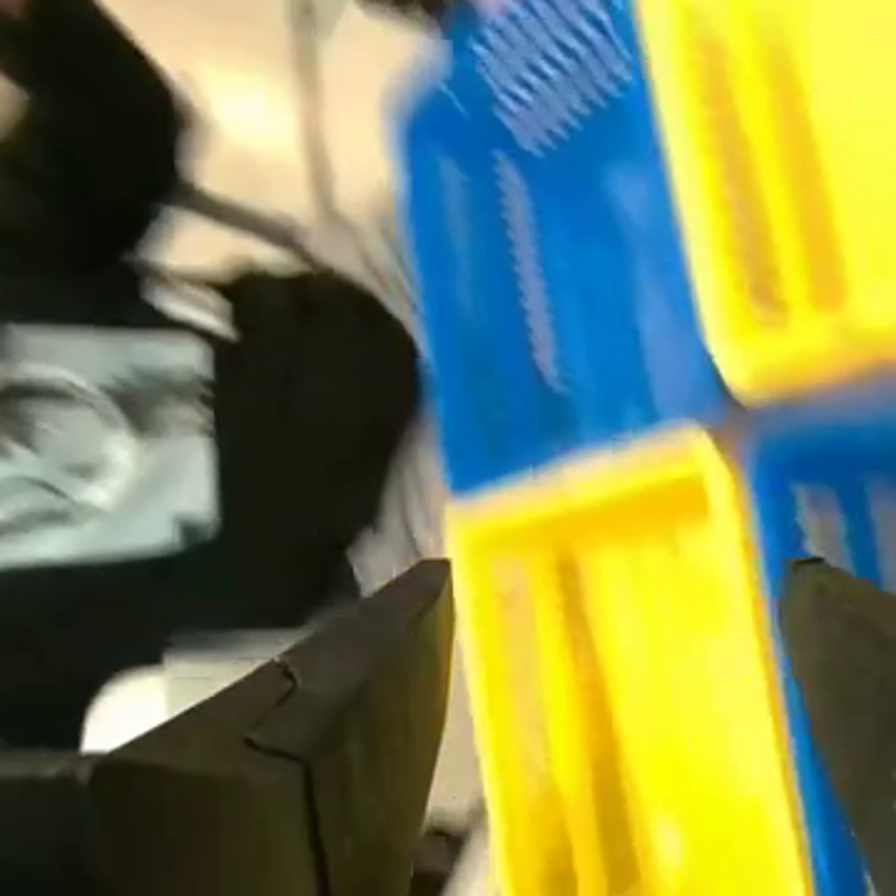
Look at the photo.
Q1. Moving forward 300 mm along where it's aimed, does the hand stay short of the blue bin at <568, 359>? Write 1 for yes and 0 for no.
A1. 0

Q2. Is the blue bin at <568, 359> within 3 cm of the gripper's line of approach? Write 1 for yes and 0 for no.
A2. 1

